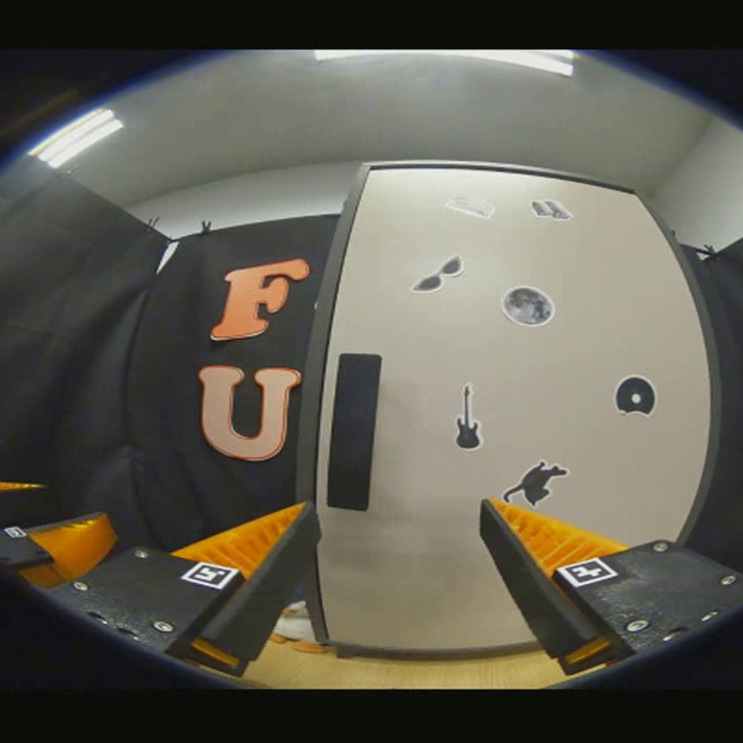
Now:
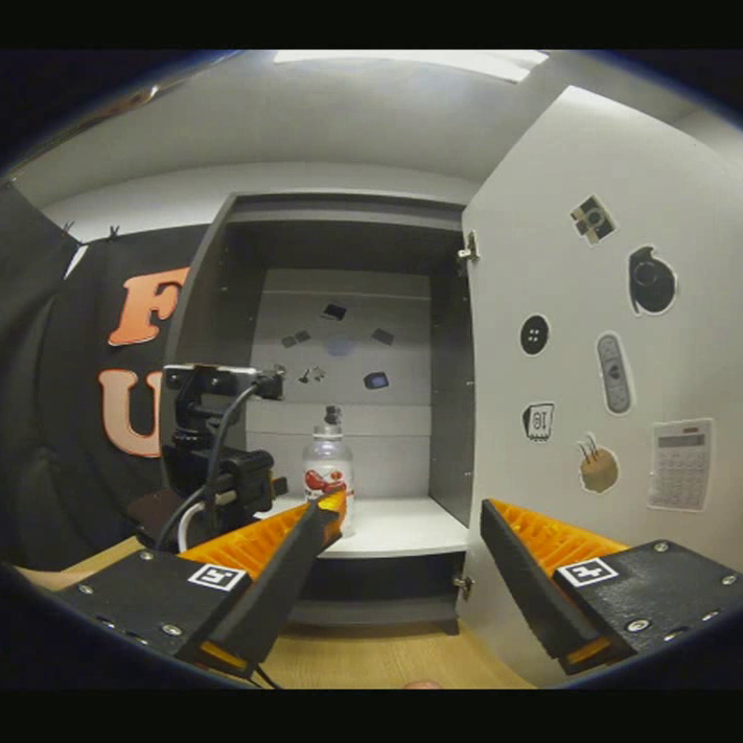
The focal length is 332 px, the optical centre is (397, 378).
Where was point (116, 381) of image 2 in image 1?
[218, 379]
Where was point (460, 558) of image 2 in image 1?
hidden
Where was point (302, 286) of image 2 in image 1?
hidden
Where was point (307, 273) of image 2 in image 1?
hidden
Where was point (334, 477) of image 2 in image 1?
hidden
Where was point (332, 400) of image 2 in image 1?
hidden
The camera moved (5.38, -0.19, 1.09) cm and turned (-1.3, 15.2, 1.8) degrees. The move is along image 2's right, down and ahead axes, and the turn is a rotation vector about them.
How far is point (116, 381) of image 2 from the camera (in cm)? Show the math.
In image 1: (218, 379)
Lens distortion: too large to triangulate
Estimated depth: about 66.3 cm
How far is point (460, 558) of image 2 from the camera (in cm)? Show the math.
In image 1: hidden, so can't triangulate
Estimated depth: about 41.4 cm
